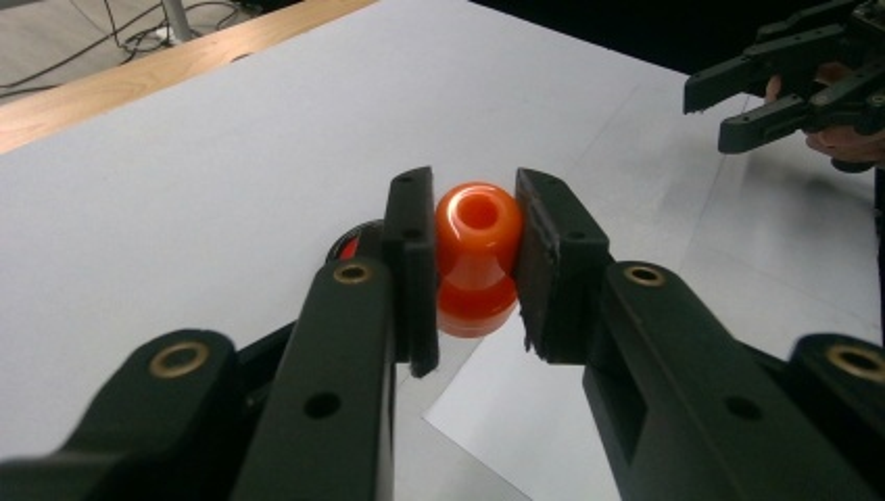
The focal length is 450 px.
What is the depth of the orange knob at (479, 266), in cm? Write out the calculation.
Physical size ≈ 3.7 cm
Opposite edges: (479, 182), (479, 335)
Size in the image = 335 - 182 = 153 px
Distance from the camera = focal length · physical size / size in the image = 450 · 3.7 / 153 = 10.9 cm
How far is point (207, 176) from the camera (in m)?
0.289
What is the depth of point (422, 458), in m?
0.185
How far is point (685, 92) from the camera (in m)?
0.292
